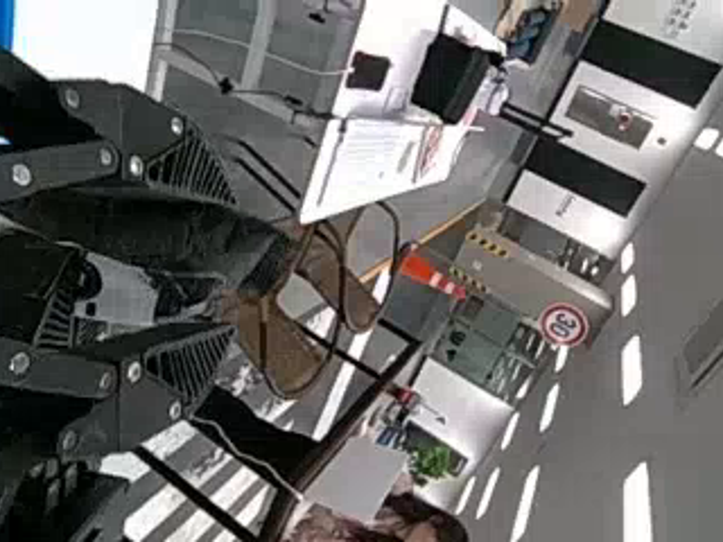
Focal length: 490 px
What's the camera's distance to the spot at pixel <579, 150>? Answer in m. Answer: 8.16 m
What's the camera's distance to the spot at pixel <446, 168>? Answer in m. Answer: 2.06 m
What's the camera's distance to the spot at pixel <206, 89>? Answer in m. Answer: 1.76 m
What's the camera's distance to the spot at pixel <629, 357>? Answer in m. Answer: 5.21 m
What's the camera's distance to the spot at pixel <378, 276>? Answer in m. Answer: 4.74 m
